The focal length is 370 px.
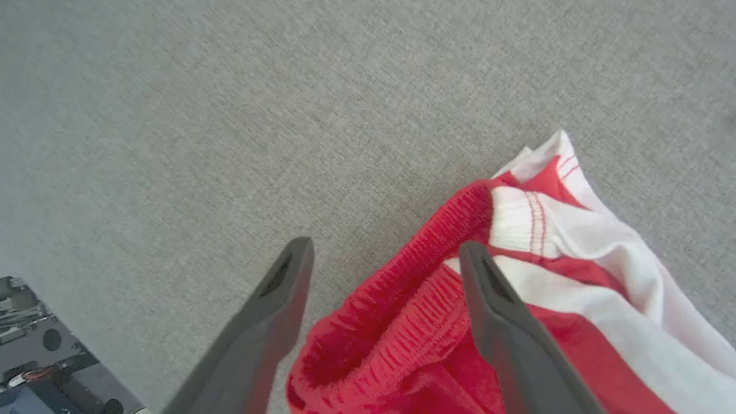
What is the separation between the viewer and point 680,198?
0.148m

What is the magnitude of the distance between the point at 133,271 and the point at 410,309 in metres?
0.143

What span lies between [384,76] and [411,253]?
79mm

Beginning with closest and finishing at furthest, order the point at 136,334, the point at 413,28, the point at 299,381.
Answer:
1. the point at 299,381
2. the point at 413,28
3. the point at 136,334

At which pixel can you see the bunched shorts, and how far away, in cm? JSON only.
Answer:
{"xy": [401, 367], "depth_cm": 13.1}

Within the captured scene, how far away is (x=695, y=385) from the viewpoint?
0.120m

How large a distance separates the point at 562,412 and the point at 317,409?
4.24 inches

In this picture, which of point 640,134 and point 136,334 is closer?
point 640,134

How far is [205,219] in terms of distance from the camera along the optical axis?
176 mm

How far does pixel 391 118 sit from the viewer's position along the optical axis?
0.163m

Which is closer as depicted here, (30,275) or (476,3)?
(476,3)

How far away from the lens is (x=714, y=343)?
13.5 centimetres

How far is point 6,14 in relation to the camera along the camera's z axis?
7.79 inches

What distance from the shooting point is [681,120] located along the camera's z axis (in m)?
0.150

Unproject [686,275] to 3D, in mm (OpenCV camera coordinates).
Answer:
(129, 28, 146)

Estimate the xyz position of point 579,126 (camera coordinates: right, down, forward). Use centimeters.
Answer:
(8.9, -3.4, 15.4)

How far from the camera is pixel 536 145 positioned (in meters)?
0.155

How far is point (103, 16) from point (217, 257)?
5.37 inches
